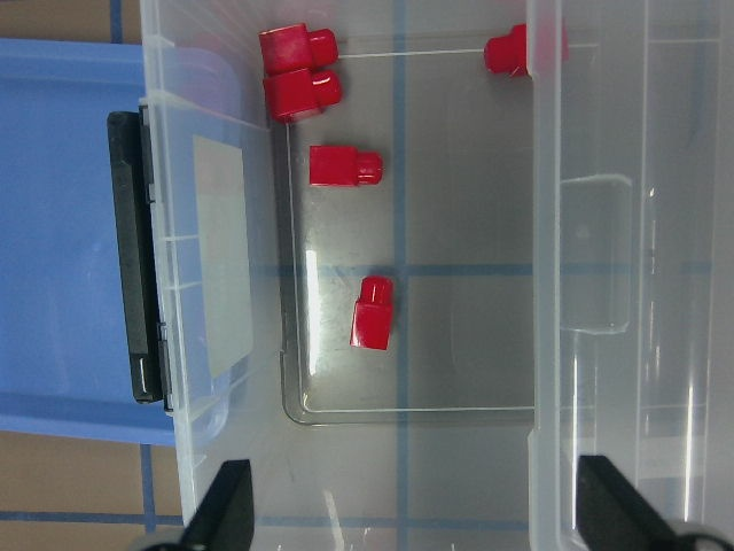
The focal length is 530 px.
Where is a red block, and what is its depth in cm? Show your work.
Location: (335, 165)
Edge pixels: (310, 165), (382, 165)
Size in pixels = 382 − 310 = 72 px
Physical size ≈ 5.6 cm
Depth = focal length × physical size ÷ size in pixels = 530 × 5.6 ÷ 72 = 41.2 cm
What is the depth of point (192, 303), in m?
0.309
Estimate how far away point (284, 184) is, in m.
0.452
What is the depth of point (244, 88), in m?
0.395
